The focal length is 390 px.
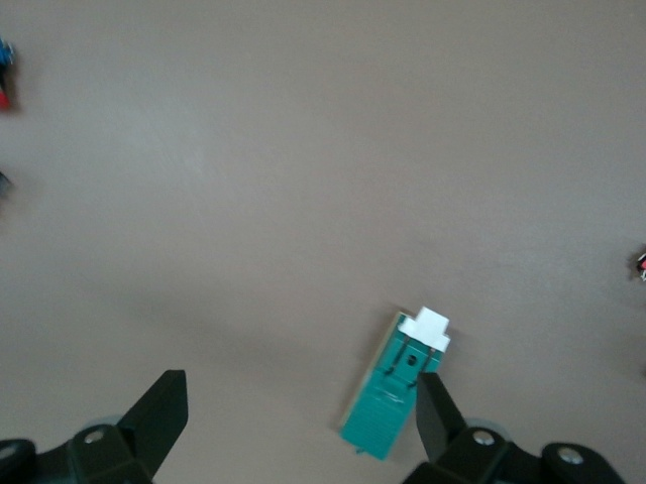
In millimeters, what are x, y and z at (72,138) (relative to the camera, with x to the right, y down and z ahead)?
(-270, -115, 412)

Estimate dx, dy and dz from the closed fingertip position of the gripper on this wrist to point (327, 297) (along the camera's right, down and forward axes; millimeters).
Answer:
(12, -13, 209)

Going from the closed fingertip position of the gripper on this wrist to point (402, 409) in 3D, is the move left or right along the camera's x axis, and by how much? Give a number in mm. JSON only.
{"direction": "right", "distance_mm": 74}

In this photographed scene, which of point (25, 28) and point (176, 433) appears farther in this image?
point (25, 28)

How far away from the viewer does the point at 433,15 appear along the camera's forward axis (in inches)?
15.28

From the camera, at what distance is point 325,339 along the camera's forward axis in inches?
14.54

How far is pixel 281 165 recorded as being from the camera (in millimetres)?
389

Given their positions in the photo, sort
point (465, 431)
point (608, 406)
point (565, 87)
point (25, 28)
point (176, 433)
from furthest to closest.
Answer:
point (25, 28) > point (565, 87) > point (608, 406) > point (176, 433) > point (465, 431)

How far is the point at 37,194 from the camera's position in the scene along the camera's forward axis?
41.0 cm

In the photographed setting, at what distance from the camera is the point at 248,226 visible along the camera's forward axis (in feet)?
1.267

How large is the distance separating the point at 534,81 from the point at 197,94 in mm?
336

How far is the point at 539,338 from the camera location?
1.155 feet

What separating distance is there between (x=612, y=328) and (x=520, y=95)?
0.758ft

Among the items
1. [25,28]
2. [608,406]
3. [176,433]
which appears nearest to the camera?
[176,433]

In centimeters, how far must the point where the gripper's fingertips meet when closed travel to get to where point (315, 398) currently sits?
21.6

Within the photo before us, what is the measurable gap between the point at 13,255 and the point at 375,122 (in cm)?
39.9

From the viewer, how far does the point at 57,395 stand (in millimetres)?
387

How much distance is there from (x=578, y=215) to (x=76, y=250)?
49.4cm

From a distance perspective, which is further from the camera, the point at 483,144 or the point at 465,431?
the point at 483,144

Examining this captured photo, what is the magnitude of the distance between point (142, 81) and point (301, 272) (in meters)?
0.265

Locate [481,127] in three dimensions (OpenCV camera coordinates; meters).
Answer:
(0.150, -0.114, 0.374)

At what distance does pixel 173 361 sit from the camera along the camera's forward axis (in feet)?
1.248

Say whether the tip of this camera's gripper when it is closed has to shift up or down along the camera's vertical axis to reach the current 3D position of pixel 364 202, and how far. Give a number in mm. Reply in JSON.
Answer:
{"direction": "up", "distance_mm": 105}

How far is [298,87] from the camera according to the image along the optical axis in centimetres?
39.4

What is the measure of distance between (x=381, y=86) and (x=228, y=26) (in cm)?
17.4

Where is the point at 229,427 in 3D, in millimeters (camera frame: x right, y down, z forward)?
(-92, 172, 369)
